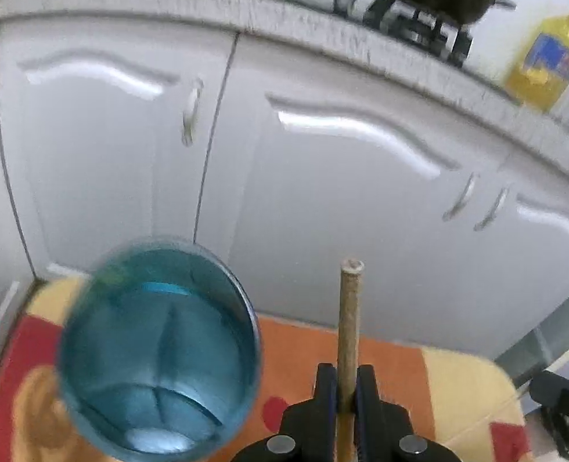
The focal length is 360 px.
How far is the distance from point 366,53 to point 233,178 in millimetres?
287

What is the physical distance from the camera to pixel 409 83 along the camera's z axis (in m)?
0.442

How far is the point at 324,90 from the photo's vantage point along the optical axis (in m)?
0.470

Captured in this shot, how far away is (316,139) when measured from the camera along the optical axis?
1.710 feet

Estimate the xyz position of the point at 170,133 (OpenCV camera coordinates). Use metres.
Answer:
(-0.181, -0.157, 0.529)

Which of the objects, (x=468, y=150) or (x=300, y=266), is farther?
(x=300, y=266)

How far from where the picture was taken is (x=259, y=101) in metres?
0.491

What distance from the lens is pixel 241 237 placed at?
66.2 cm

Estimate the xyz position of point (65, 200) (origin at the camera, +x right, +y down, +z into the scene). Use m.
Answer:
(-0.445, -0.080, 0.628)

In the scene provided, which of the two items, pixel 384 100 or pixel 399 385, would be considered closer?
pixel 399 385

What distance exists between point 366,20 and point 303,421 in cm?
55.8

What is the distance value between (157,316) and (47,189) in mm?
583

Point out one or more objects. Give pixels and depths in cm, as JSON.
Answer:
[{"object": "blue-rimmed cup", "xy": [158, 358], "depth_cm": 20.4}, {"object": "brown wooden chopstick", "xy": [350, 318], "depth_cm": 8.7}, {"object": "oil bottle", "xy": [550, 58], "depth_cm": 68.8}]

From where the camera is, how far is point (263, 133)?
0.525 m

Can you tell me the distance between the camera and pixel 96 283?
7.54 inches

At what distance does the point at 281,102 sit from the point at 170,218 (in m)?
0.299

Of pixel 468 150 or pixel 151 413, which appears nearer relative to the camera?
pixel 151 413

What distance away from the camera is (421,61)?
0.402 meters
